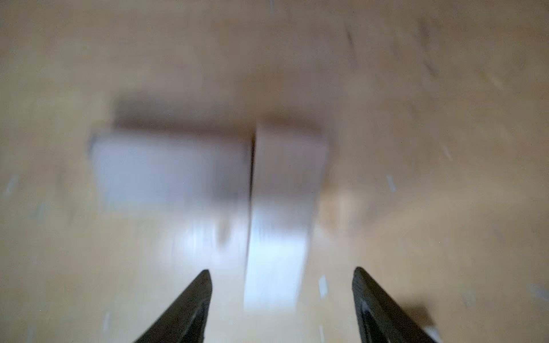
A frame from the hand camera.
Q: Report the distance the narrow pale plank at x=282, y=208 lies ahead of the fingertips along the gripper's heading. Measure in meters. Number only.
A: 0.008
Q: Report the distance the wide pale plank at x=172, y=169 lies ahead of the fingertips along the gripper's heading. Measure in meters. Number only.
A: 0.005
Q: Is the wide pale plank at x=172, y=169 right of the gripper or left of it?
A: left
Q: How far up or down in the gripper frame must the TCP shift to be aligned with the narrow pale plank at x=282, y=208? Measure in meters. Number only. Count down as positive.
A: -0.034
